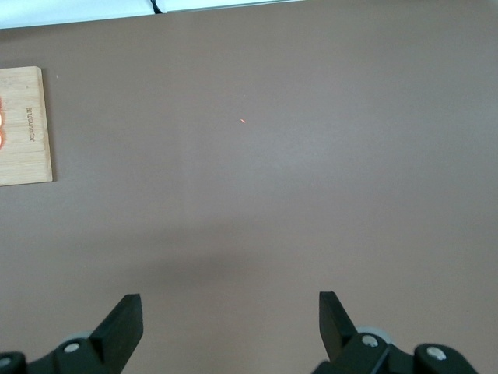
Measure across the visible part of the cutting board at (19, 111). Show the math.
Actual size ≈ 24.0 cm
Opposite edges: (16, 67), (26, 183)
Size in the image = √((26 - 16)² + (183 - 67)²) = 116 px
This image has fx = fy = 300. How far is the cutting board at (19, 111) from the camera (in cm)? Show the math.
Depth = focal length · actual size / size in the image = 300 · 24.0 / 116 = 62.1 cm
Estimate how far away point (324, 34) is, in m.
0.627
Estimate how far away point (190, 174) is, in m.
0.638
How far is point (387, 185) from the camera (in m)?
0.635
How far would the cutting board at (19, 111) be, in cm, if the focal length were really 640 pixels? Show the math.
Depth = focal length · actual size / size in the image = 640 · 24.0 / 116 = 132.4 cm
